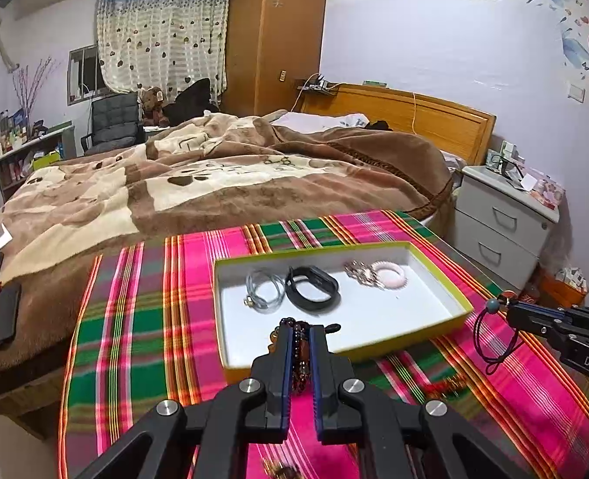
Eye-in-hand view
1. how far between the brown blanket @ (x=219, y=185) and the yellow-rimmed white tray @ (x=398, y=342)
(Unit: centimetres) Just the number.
64.2
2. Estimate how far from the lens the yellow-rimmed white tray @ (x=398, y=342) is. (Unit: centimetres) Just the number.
23.5
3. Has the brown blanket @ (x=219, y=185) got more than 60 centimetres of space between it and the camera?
Yes
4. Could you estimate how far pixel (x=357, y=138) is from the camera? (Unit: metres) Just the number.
1.026
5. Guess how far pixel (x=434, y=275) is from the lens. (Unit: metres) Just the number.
0.329
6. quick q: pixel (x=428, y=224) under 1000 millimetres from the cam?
Yes
